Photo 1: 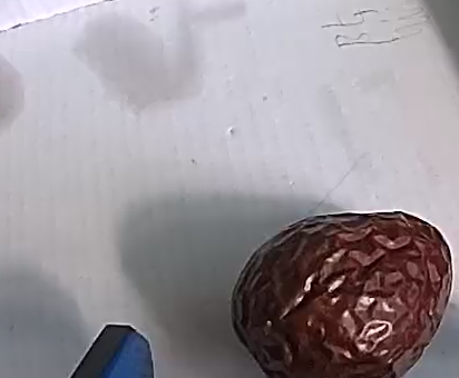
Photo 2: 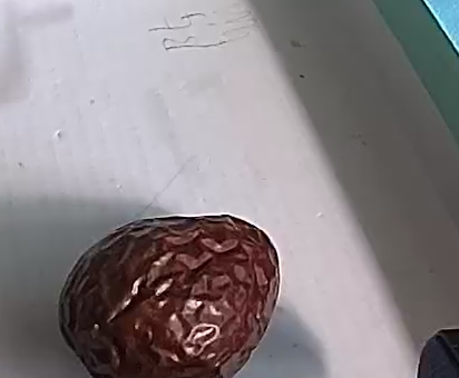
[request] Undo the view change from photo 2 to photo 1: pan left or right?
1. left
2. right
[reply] 2
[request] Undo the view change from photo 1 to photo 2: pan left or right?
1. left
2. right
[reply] 1
